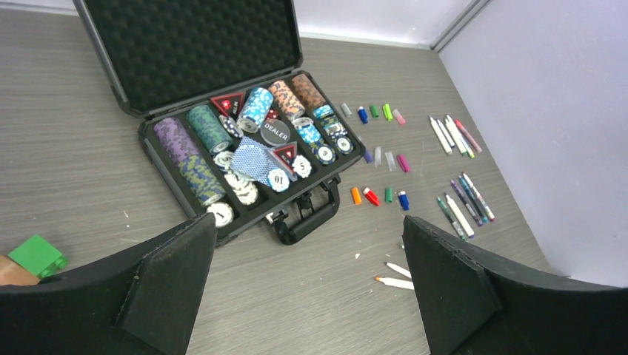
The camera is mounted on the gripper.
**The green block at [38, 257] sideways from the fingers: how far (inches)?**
left by 12.3 inches

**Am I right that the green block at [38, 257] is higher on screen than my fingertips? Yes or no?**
no

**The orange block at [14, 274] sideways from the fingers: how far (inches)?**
left by 13.1 inches

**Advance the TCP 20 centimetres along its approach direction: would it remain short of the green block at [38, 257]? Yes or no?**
no

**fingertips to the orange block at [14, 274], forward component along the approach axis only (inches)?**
approx. 2.5 inches

